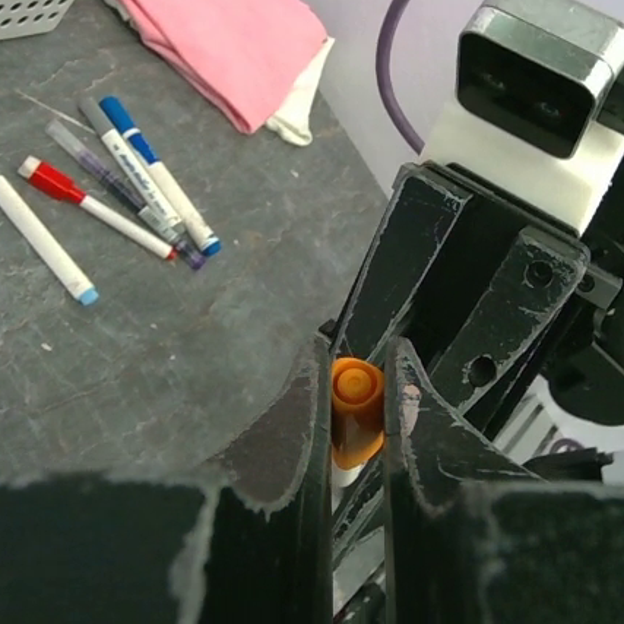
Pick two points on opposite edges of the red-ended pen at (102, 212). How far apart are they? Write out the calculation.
True span ≈ 11.1 cm
Edge pixels: (22, 164), (175, 255)
Span in the image = sqrt((175 - 22)^2 + (255 - 164)^2) = 178 px
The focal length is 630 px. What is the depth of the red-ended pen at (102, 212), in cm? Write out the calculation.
Distance = focal length * true span / span in the image = 630 * 11.1 / 178 = 39.3 cm
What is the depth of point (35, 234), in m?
0.38
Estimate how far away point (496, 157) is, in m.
0.20
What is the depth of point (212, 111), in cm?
58.5
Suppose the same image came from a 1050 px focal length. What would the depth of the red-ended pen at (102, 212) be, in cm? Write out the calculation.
Distance = focal length * true span / span in the image = 1050 * 11.1 / 178 = 65.5 cm
